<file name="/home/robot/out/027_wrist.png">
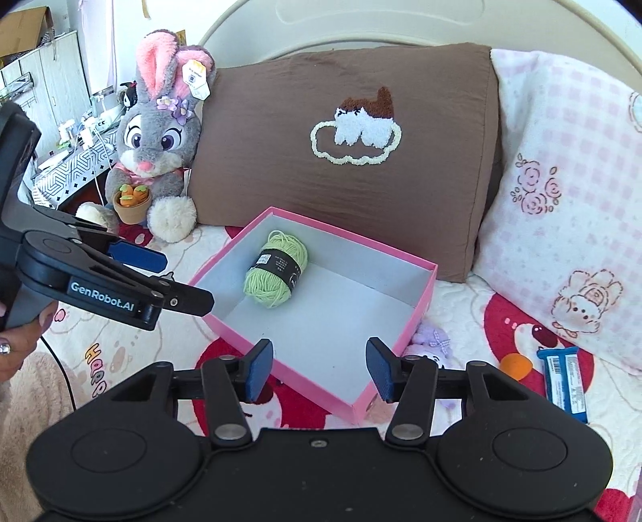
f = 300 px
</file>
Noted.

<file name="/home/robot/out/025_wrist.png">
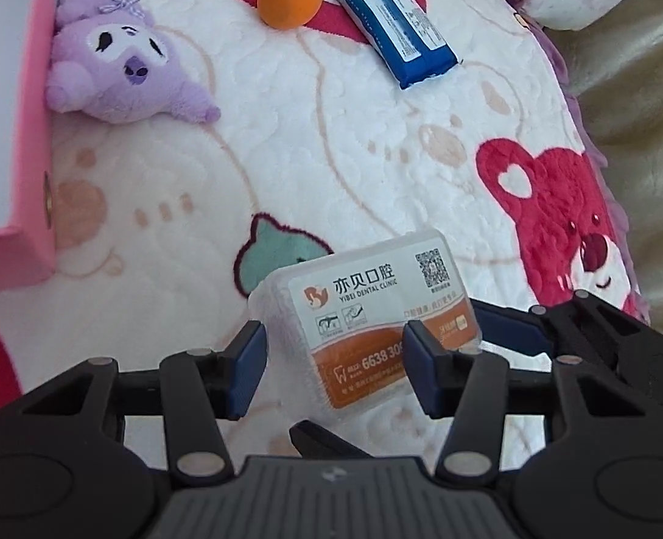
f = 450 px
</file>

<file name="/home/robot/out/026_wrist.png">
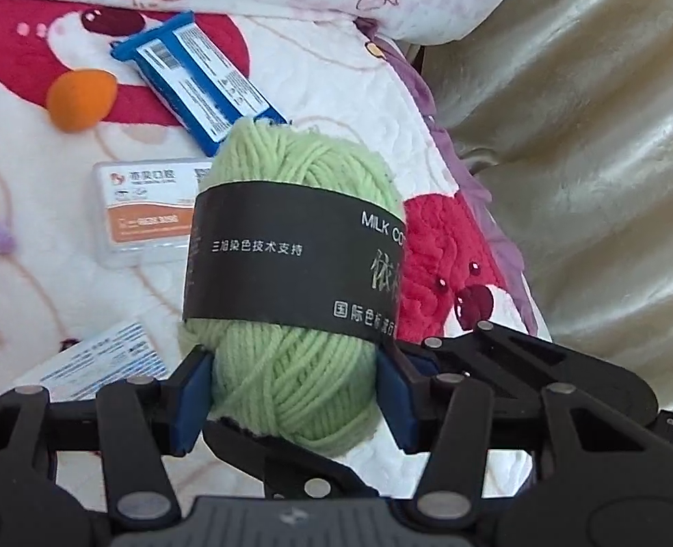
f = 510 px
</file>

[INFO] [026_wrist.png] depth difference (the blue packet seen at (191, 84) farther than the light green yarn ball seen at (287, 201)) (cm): 19.3
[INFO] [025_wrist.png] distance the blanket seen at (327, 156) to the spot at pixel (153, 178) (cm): 10.9
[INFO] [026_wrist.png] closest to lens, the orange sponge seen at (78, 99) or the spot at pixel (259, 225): spot at pixel (259, 225)
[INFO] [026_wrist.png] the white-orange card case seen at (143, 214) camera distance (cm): 27.3
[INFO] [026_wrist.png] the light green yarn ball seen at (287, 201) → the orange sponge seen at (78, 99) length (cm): 21.2
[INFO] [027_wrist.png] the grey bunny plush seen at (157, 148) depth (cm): 51.8
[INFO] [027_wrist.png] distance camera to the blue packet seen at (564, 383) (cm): 29.3
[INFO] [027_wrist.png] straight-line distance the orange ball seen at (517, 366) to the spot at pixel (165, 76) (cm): 78.0
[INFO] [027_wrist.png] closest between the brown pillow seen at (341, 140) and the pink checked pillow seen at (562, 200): pink checked pillow
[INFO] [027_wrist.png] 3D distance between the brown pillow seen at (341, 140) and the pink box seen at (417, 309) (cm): 26.6
